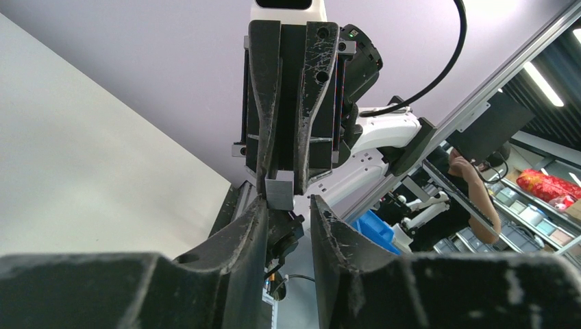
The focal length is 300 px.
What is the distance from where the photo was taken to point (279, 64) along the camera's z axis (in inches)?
7.33

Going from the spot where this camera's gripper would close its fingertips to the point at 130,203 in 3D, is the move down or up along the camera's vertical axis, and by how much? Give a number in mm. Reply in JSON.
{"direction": "down", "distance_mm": 42}

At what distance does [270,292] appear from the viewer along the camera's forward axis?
555mm

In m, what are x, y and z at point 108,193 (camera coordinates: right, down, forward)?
(-0.290, 0.042, 0.462)

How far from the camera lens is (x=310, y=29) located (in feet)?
0.625

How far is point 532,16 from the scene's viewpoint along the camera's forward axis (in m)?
0.684

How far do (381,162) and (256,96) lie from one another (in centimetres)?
40.6

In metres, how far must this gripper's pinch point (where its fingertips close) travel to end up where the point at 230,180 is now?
0.703

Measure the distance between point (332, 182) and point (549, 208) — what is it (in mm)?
4002

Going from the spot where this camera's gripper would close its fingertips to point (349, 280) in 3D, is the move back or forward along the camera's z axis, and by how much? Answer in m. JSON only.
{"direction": "back", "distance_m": 0.104}

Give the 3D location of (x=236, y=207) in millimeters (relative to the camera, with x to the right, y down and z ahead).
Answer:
(-134, 96, 704)

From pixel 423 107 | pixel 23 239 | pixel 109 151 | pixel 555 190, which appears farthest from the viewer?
pixel 555 190

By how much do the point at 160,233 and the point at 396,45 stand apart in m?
0.646

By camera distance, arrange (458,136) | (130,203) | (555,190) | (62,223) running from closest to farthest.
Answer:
(62,223), (130,203), (458,136), (555,190)

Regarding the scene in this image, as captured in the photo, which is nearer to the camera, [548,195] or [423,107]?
[423,107]

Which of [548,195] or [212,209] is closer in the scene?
[212,209]

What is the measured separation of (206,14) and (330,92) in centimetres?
60.8

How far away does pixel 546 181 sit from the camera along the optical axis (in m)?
3.364

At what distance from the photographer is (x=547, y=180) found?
11.019ft

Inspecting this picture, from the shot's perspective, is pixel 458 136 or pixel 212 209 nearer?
pixel 212 209

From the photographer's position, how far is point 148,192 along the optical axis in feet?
1.734

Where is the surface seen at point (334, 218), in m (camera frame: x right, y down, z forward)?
(0.015, 0.019, 0.107)

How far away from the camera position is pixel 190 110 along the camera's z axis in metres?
0.758

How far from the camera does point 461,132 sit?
0.868 meters

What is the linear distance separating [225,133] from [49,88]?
369 millimetres

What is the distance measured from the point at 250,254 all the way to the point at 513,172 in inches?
176.66

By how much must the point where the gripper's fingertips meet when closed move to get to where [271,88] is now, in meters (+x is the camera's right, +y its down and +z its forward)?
(-0.010, -0.063, 0.025)
